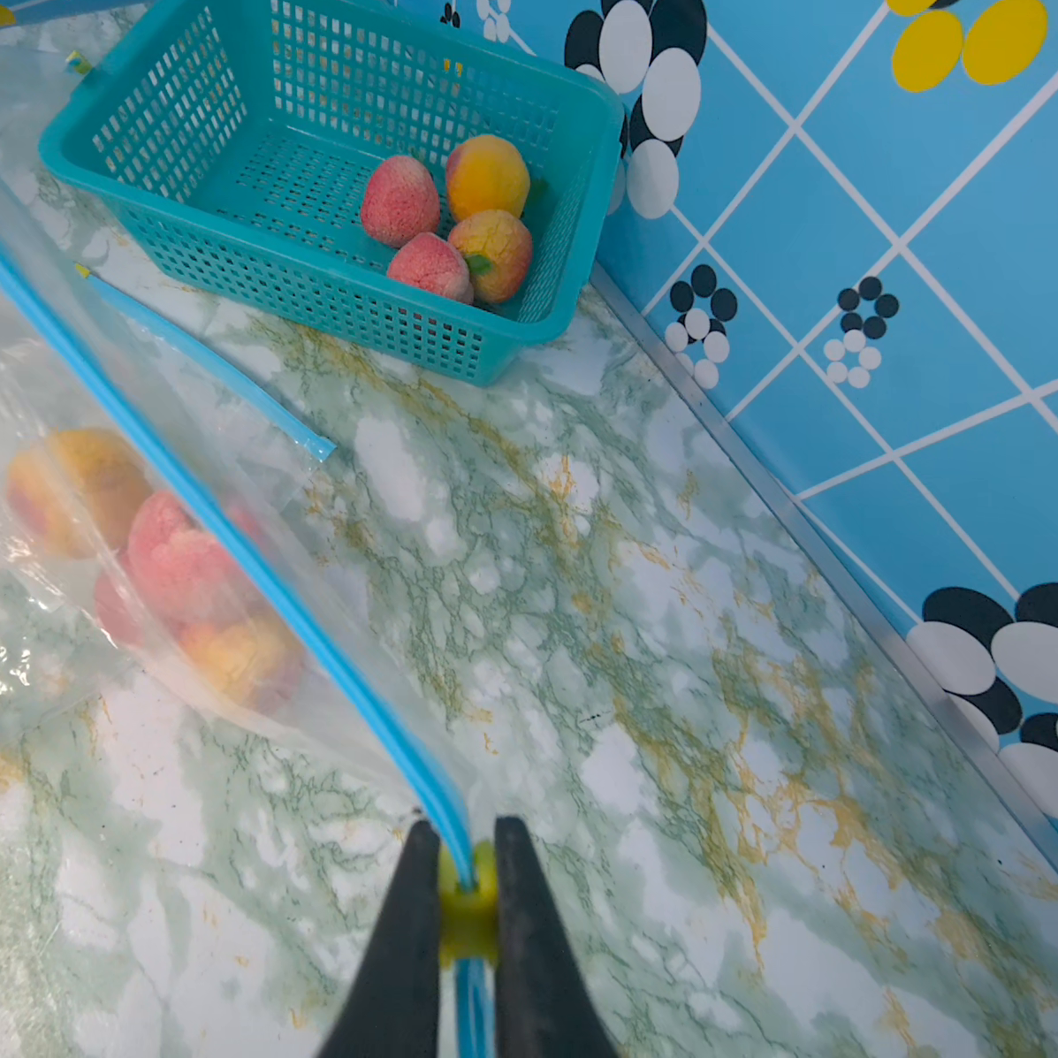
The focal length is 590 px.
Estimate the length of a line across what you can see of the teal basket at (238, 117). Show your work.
Actual size ≈ 36.0 cm
Edge pixels: (89, 73), (593, 252)
Size in the image = √((593 - 89)² + (252 - 73)²) = 535 px
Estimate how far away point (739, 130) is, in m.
0.404
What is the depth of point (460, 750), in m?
0.364
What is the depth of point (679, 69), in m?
0.420
